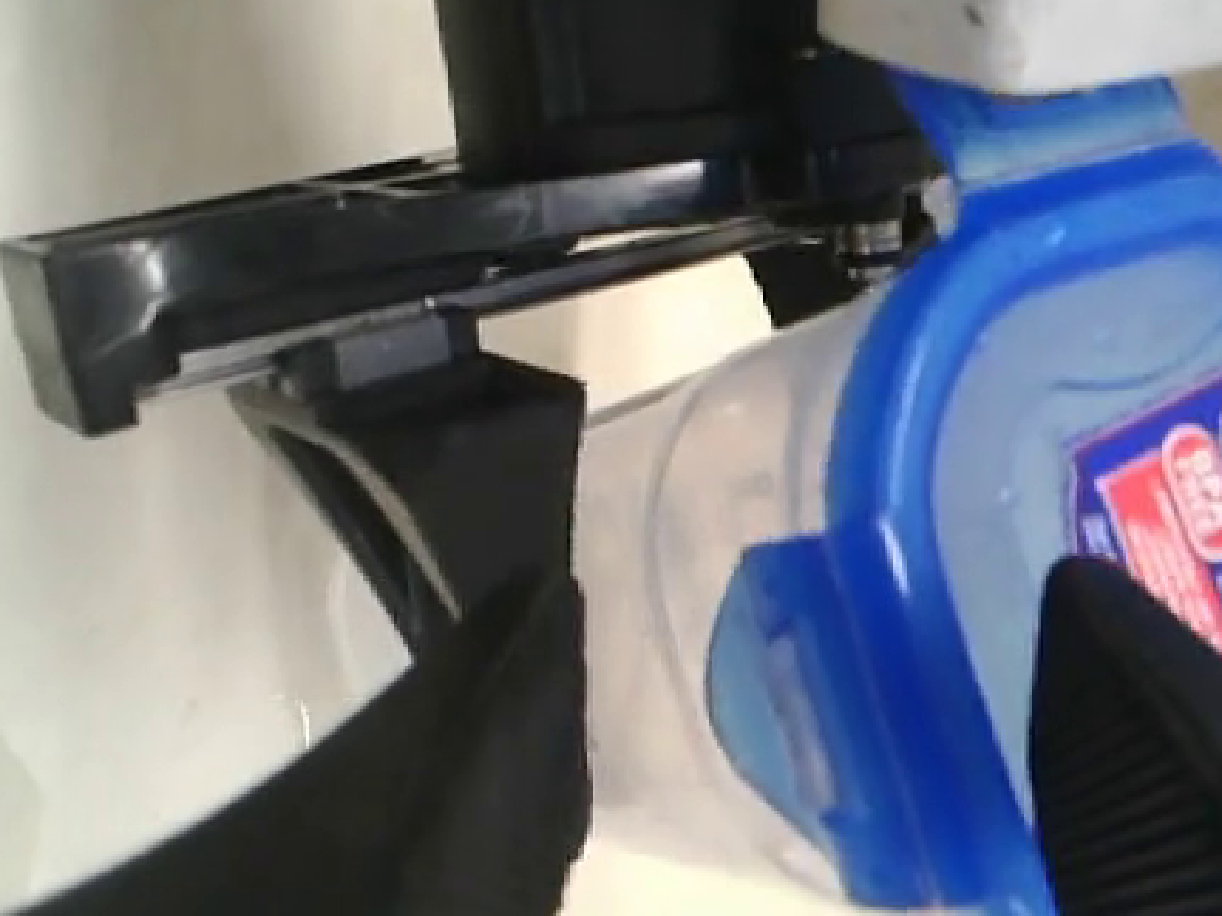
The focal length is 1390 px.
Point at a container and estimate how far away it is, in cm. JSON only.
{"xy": [1141, 364], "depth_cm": 14.8}
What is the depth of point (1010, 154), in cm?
14.8
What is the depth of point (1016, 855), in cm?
13.0
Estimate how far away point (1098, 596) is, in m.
0.107
